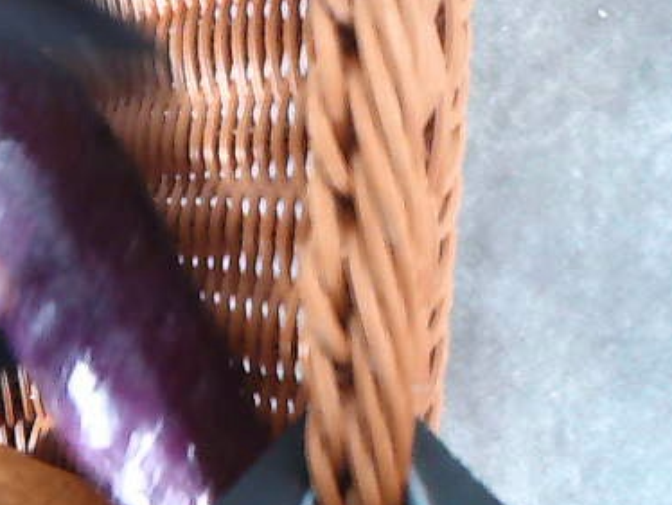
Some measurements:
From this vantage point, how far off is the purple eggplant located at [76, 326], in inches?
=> ~6.8 in
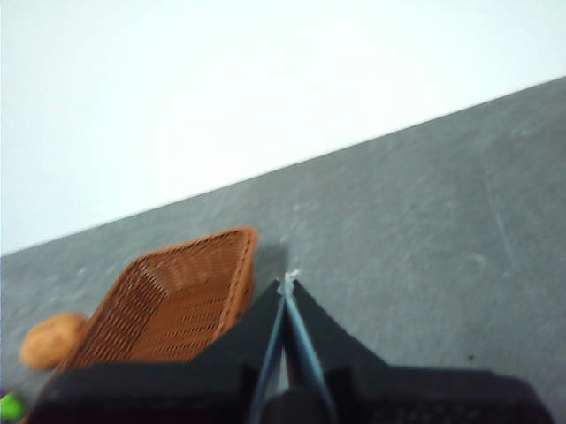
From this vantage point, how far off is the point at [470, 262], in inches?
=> ~16.0 in
